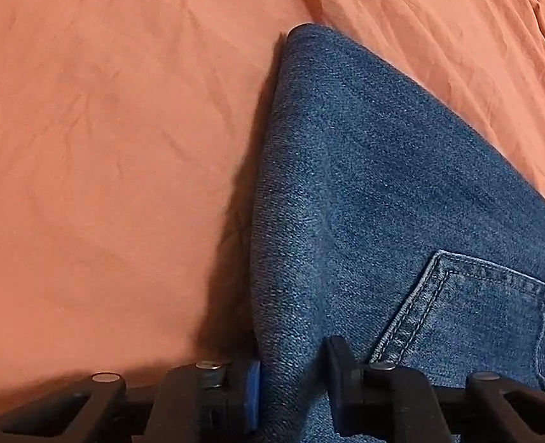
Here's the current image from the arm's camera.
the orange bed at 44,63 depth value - 13 cm
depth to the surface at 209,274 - 15 cm
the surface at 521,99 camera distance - 41 cm
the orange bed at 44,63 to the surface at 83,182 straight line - 4 cm
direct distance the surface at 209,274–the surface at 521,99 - 40 cm
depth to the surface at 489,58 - 38 cm
